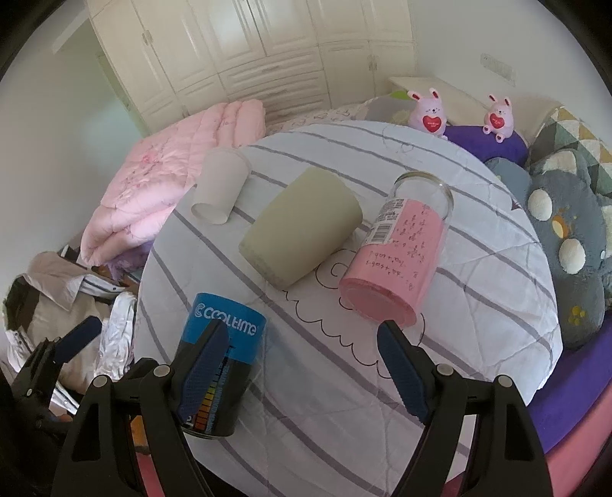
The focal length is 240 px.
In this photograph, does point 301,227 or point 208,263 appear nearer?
point 301,227

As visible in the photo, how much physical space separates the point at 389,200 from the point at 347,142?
208 millimetres

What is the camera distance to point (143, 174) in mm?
864

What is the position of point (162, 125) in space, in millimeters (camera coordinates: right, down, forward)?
(-1233, -1212, 1570)

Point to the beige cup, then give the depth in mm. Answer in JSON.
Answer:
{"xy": [301, 237], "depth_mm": 196}

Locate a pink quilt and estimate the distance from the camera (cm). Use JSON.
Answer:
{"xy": [160, 187], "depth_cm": 74.4}

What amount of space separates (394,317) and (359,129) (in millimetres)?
342

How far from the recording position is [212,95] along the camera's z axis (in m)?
1.45

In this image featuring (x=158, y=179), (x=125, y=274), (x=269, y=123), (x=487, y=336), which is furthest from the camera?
(x=269, y=123)

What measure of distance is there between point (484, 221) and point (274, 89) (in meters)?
1.89

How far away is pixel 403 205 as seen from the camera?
175 millimetres

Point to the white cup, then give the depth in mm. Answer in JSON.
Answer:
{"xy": [222, 185], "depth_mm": 278}

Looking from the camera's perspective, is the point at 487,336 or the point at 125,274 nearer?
the point at 487,336

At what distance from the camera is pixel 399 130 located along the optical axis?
34.3 cm

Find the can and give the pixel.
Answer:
(227, 361)

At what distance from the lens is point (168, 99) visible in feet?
4.54

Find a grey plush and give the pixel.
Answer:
[566,244]

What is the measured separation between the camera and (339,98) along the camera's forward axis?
1591mm

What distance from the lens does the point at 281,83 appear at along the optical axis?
4.781 ft

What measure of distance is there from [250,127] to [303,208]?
41.85 inches

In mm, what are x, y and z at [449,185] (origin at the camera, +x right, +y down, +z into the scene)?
(194, -102, 255)

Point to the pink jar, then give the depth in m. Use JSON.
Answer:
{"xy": [397, 252], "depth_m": 0.153}

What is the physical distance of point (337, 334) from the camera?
0.20 metres
